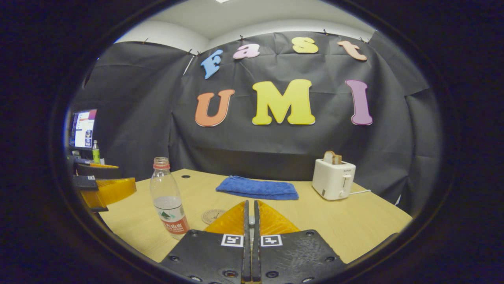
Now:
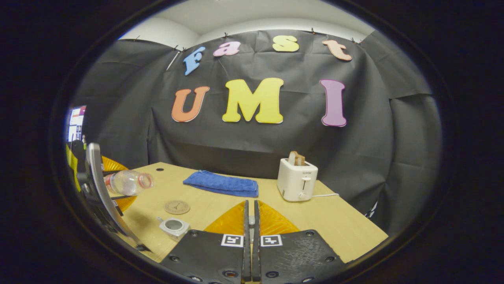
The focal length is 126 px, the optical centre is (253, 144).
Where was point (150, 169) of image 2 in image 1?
[175, 177]
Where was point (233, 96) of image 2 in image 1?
[262, 98]
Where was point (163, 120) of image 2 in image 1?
[186, 126]
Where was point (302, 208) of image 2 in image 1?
[342, 205]
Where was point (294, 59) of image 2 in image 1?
[316, 60]
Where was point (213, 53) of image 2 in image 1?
[233, 56]
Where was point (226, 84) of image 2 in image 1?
[253, 86]
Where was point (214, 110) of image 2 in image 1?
[242, 113]
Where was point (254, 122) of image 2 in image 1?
[286, 124]
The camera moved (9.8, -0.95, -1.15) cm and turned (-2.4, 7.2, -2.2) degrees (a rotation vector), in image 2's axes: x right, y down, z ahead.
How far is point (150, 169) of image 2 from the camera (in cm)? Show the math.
Same point in image 1: (175, 177)
Lens distortion: too large to triangulate
Depth ≈ 63.3 cm
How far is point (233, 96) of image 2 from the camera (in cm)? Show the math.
Same point in image 1: (262, 98)
Lens distortion: too large to triangulate
Depth ≈ 71.5 cm
